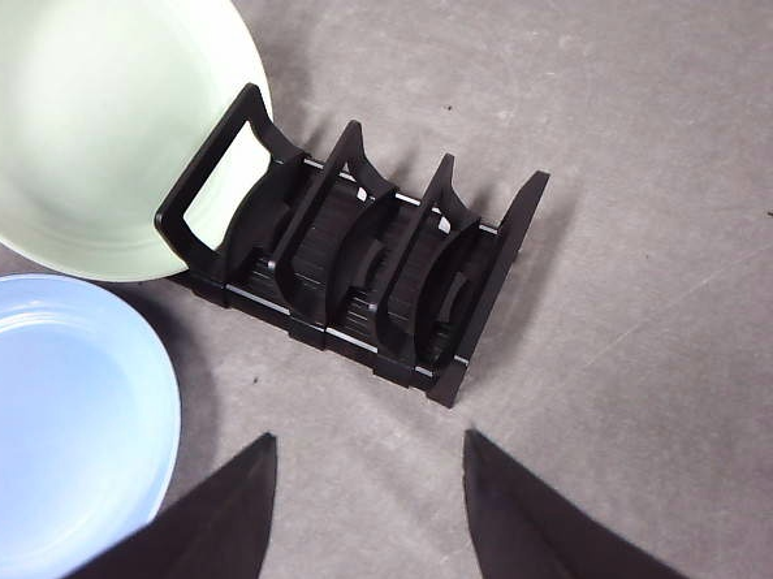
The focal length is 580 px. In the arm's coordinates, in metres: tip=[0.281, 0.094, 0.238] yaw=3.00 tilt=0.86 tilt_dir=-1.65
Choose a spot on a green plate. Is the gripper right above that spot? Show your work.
Green plate: at (69, 117)
Going straight down, the gripper lands at: (396, 555)
Error right in the image ≈ -0.176 m
Error up in the image ≈ 0.217 m
Image right, in the arm's axes = (cos(yaw), sin(yaw)) = (cos(3.00), sin(3.00)) = (-0.990, 0.141)
Image up, in the arm's axes = (-sin(yaw), cos(yaw)) = (-0.141, -0.990)
Move = error right × image right + error up × image up = -0.176 × (-0.990, 0.141) + 0.217 × (-0.141, -0.990) = (0.144, -0.240) m
Goal = tip + move = (0.281, 0.094) + (0.144, -0.240) = (0.425, -0.146) m
Distance to move = √(0.144² + (-0.240)²) = 0.280 m
Lined up (within 0.02 m)? 0.280 ≥ 0.02, so no
